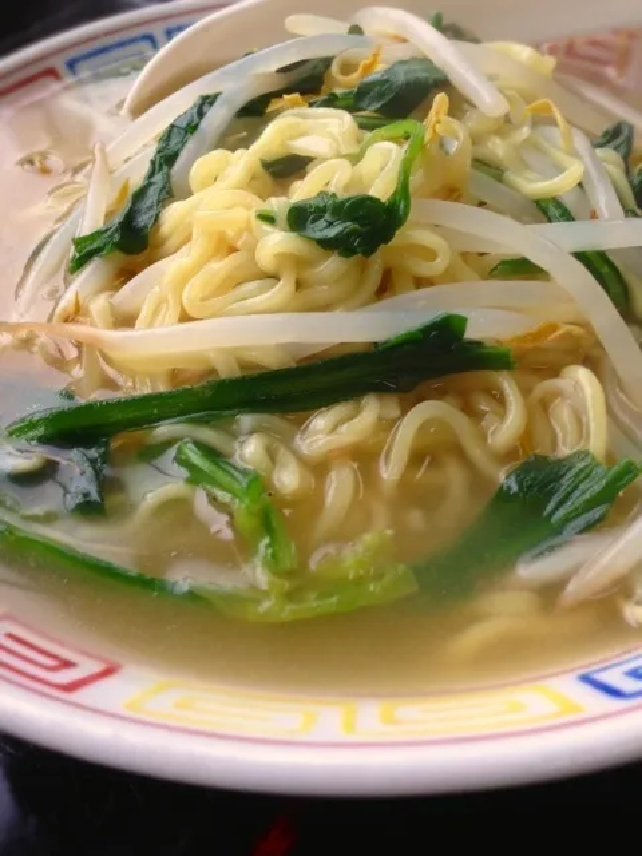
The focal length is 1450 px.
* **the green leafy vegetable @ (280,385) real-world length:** 80mm.
